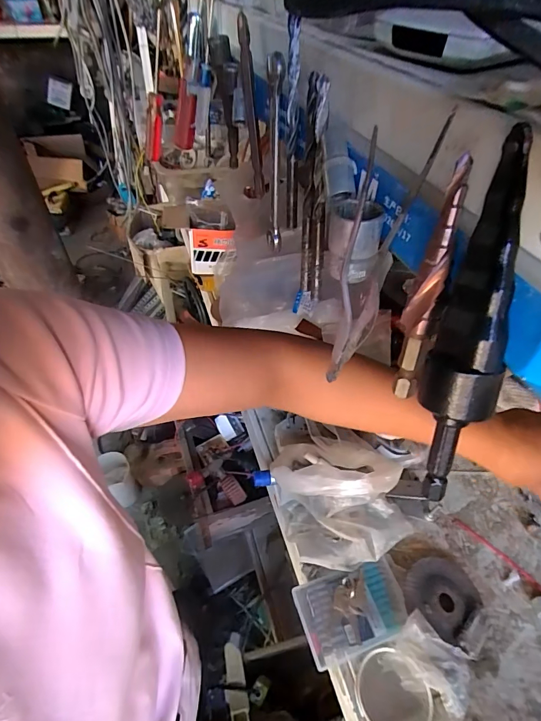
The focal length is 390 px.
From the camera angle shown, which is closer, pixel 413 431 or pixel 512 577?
pixel 413 431

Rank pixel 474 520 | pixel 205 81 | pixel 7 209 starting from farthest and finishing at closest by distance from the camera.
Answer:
pixel 7 209, pixel 474 520, pixel 205 81

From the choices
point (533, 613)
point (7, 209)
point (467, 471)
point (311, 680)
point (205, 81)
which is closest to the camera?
point (205, 81)

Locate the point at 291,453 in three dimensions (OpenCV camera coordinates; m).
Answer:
(0.025, 0.111, 0.458)

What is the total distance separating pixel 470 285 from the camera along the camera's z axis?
0.10 meters

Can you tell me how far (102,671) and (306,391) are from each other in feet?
0.79

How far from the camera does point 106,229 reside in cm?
253.3

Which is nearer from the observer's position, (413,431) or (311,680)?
(413,431)

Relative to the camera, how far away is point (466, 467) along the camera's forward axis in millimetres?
499

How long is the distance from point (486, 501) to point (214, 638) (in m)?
0.97

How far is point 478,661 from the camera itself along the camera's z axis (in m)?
0.35

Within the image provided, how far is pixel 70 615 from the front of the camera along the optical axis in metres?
0.22

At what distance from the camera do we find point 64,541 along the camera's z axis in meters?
0.22

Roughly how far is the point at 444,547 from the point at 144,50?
50.08 inches

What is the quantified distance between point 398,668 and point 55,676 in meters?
0.31

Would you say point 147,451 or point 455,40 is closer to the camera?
point 455,40

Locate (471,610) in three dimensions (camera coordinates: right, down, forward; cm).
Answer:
(19.7, 24.4, 37.6)

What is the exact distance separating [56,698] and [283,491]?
0.26 metres

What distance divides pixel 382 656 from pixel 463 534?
15.7cm

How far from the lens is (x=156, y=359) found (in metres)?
0.26

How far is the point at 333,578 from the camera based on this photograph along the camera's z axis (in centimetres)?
39.1

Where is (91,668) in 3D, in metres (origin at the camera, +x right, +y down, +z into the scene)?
(-0.108, 0.186, 0.233)

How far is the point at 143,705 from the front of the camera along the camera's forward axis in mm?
313
